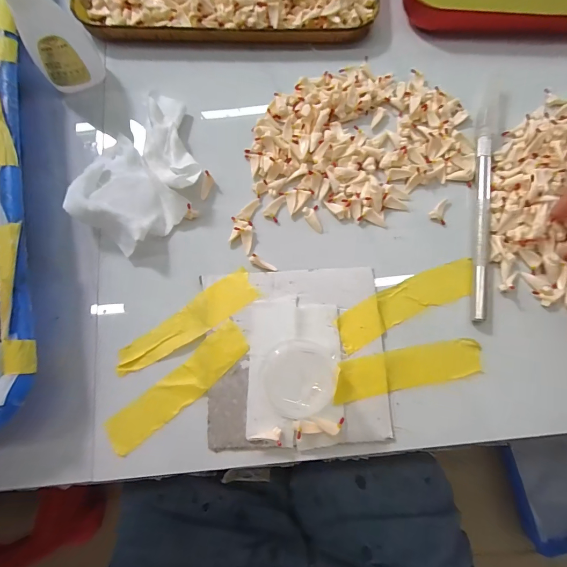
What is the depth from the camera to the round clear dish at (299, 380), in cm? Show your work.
Opposite edges: (299, 340), (299, 420)
Physical size across the line of sight ~ 4.1 cm
Size in the image = 420 - 340 = 80 px
Focal length ~ 340 px
Distance = focal length * physical size / size in the image = 340 * 4.1 / 80 = 17.4 cm
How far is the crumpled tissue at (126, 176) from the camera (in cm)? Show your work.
Opposite edges: (181, 102), (75, 218)
Physical size across the line of sight ~ 9.1 cm
Size in the image = sqrt((181 - 75)**2 + (218 - 102)**2) = 157 px
Distance = focal length * physical size / size in the image = 340 * 9.1 / 157 = 19.7 cm
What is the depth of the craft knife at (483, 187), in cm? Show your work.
Opposite edges: (489, 83), (476, 322)
Physical size across the line of sight ~ 13.7 cm
Size in the image = sqrt((489 - 476)**2 + (322 - 83)**2) = 239 px
Distance = focal length * physical size / size in the image = 340 * 13.7 / 239 = 19.5 cm
